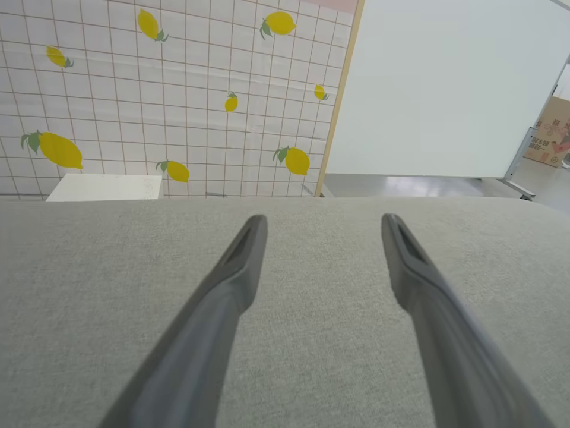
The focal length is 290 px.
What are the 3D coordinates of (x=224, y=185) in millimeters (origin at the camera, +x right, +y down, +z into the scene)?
(-170, -80, 833)

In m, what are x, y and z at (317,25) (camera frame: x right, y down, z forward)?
(0.073, -0.439, 0.660)

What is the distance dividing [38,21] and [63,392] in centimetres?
68.7

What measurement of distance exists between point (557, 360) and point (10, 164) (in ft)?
3.186

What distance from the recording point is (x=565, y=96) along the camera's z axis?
2337mm

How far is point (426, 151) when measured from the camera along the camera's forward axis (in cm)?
117.6

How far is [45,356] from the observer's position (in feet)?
0.555

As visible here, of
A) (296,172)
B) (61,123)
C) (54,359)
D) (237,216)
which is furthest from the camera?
(296,172)

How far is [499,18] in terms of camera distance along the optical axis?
92.9 cm

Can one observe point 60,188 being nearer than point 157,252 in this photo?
No

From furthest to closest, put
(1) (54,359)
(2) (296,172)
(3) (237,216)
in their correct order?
(2) (296,172), (3) (237,216), (1) (54,359)

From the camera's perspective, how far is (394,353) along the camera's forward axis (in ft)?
0.650

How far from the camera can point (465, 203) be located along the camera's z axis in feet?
1.493

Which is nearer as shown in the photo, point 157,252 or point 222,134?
point 157,252

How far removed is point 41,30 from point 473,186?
1.650 metres

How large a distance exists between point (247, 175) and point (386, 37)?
2.025 feet

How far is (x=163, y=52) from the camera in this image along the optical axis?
622 mm

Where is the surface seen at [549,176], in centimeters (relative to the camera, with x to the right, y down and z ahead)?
(186.4, -26.0, 188.1)

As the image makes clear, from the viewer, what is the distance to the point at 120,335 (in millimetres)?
186

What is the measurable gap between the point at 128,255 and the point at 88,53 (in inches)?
22.19

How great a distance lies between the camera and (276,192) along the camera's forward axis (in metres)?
0.876

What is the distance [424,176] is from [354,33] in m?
0.790
